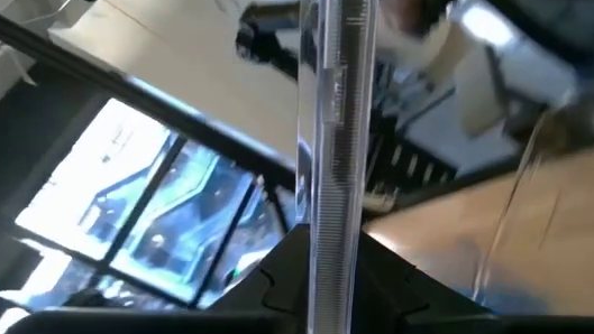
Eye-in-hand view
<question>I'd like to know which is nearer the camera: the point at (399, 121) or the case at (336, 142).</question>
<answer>The case at (336, 142), it seems.</answer>
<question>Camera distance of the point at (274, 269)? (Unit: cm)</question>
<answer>Roughly 7.5 centimetres.</answer>
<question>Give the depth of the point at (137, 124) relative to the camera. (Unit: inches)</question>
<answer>140.6 inches, roughly.</answer>
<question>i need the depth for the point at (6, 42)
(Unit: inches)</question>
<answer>26.4 inches.</answer>
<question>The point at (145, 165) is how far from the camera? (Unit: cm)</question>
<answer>350.5 centimetres.</answer>
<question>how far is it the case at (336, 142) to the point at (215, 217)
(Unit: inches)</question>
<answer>roughly 143.6 inches</answer>
